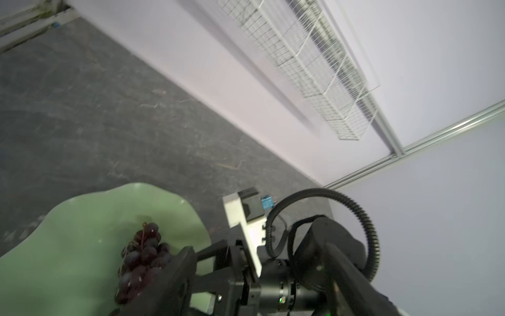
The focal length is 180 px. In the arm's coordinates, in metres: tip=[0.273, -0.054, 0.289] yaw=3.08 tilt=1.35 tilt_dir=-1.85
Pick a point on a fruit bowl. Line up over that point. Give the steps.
Fruit bowl: at (58, 272)
Where the gripper would land: (106, 315)
Gap right in the picture ≈ -0.070 m
Gap up in the picture ≈ 0.028 m
Picture right, in the arm's axes = (cos(yaw), sin(yaw)) = (cos(3.08), sin(3.08)) = (-0.998, 0.062)
Picture up, in the arm's axes = (-sin(yaw), cos(yaw)) = (-0.062, -0.998)
Move = gap right × picture right + gap up × picture up = -0.070 × (-0.998, 0.062) + 0.028 × (-0.062, -0.998) = (0.068, -0.032) m
Goal = tip + move = (0.273, -0.054) + (0.068, -0.032) = (0.341, -0.086) m
Distance to move = √(0.068² + (-0.032)²) = 0.075 m
Lined up to begin with (within 0.02 m)? 0.075 ≥ 0.02, so no
